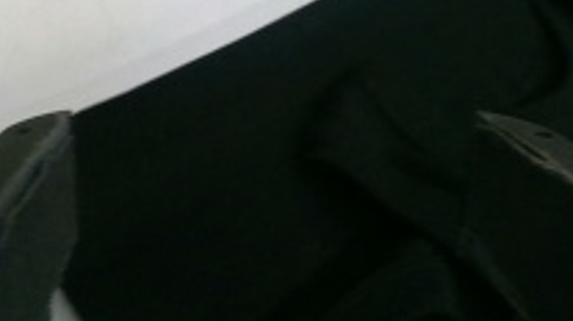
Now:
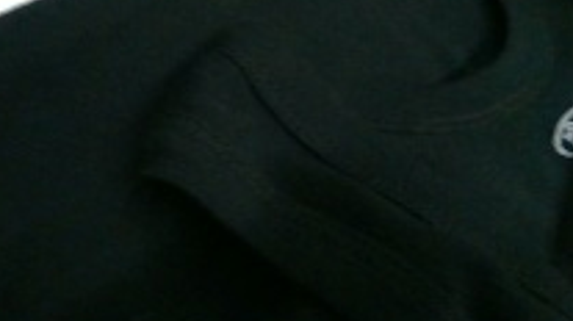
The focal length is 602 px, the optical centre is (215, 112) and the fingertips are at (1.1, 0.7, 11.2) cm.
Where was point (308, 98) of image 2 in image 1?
[414, 114]
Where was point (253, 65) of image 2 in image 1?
[375, 90]
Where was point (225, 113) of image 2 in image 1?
[360, 120]
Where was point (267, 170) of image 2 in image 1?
[390, 157]
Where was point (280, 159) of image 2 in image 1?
[399, 150]
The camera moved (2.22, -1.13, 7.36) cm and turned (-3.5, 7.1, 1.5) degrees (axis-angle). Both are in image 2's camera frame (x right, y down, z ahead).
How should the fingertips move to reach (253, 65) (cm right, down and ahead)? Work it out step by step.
In image 1: (375, 90)
Lens distortion: small
Corrected for the turn = (375, 90) rotated by (3.5, -7.1, -1.5) degrees = (297, 51)
Parallax in x = 297 − 253 = 44 px
Pixels from centre = 297 − 215 = 82 px
Depth = (focal length × move right − pixels from centre × move ahead) ÷ parallax = (602 × 2.22 − 82 × 7.36) ÷ 44 = (1336.44 − 603.52) ÷ 44 = 732.92 ÷ 44 = 16.7 cm
Right of the camera = (x − centre x) × depth ÷ focal length = (253 − 215) × 16.7 ÷ 602 = 1.1 cm
Down from the camera = (y − centre y) × depth ÷ focal length = (65 − 112) × 16.7 ÷ 602 = -1.3 cm
From the fingertips = (right, down, depth) − fingertips = (1.1, -1.3, 16.7) − (1.1, 0.7, 11.2) = (0.0, -2.0, 5.5) cm
Would the fingertips close on that exact spot? no
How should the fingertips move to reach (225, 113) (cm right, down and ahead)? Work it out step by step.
In image 1: (360, 120)
Lens distortion: small
Corrected for the turn = (360, 120) rotated by (3.5, -7.1, -1.5) degrees = (283, 81)
Parallax in x = 283 − 225 = 58 px
Pixels from centre = 283 − 215 = 68 px
Depth = (focal length × move right − pixels from centre × move ahead) ÷ parallax = (602 × 2.22 − 68 × 7.36) ÷ 58 = (1336.44 − 500.48) ÷ 58 = 835.96 ÷ 58 = 14.4 cm
Right of the camera = (x − centre x) × depth ÷ focal length = (225 − 215) × 14.4 ÷ 602 = 0.2 cm
Down from the camera = (y − centre y) × depth ÷ focal length = (113 − 112) × 14.4 ÷ 602 = 0.0 cm
From the fingertips = (right, down, depth) − fingertips = (0.2, 0.0, 14.4) − (1.1, 0.7, 11.2) = (-0.9, -0.7, 3.2) cm
Would the fingertips close on that exact spot? no
